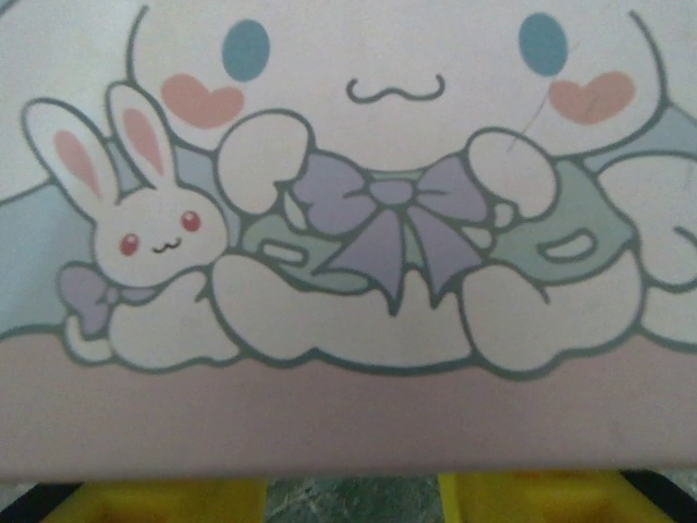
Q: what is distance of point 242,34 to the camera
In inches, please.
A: 2.1 inches
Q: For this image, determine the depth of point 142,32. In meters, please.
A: 0.053 meters
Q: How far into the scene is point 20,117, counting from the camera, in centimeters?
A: 5.3 centimeters
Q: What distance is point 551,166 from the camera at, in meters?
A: 0.050 meters
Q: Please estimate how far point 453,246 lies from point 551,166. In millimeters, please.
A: 15 millimeters
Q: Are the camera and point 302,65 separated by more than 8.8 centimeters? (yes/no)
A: no
